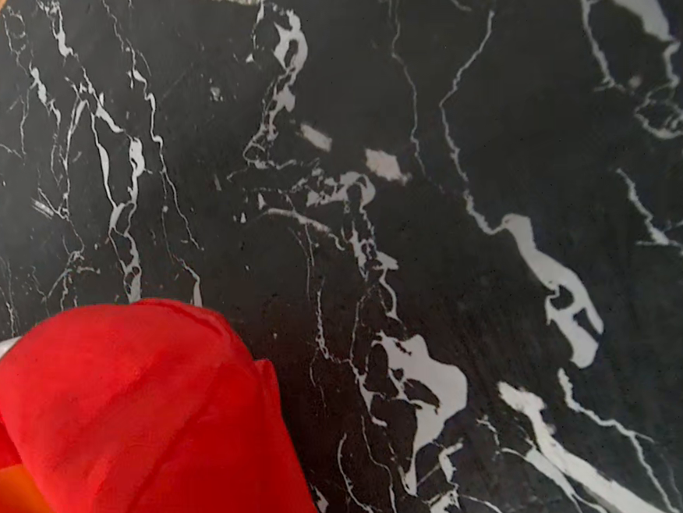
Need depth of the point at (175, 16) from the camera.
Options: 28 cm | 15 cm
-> 28 cm
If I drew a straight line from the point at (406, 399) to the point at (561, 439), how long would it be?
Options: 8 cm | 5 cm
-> 5 cm
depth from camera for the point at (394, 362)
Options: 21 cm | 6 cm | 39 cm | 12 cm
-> 21 cm
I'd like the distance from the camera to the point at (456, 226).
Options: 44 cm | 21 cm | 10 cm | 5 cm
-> 21 cm
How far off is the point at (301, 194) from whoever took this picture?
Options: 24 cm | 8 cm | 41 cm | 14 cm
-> 24 cm
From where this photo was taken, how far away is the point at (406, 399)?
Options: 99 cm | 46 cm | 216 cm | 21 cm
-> 21 cm
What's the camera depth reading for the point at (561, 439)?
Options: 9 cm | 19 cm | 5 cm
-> 19 cm
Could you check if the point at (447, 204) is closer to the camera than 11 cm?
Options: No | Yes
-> No
